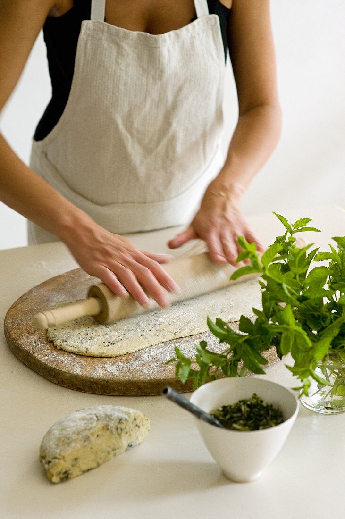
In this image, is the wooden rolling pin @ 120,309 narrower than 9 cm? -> Yes.
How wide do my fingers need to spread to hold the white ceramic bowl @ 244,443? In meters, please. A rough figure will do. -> 0.11 m.
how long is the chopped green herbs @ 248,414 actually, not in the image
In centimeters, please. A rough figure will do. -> 8 cm.
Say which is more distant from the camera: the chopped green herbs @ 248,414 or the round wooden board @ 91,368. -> The round wooden board.
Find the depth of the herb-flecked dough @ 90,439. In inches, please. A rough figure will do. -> 37 in.
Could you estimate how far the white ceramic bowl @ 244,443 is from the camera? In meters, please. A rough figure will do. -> 0.89 m.
